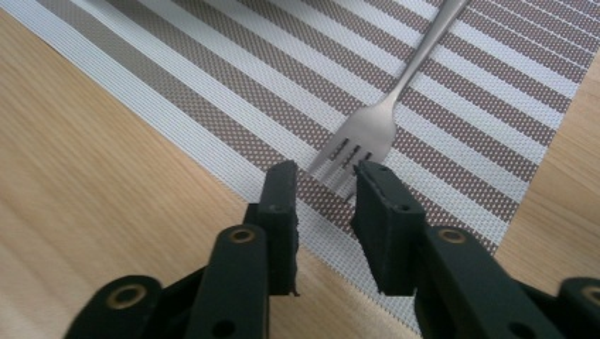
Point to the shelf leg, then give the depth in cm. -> I don't see the shelf leg anywhere in the frame.
Compute the depth of the surface at [262, 108] in camera coordinates. -> Roughly 14.5 cm from the viewpoint.
From the camera, how far is the surface at [300, 57]? -> It's 15.6 cm away.
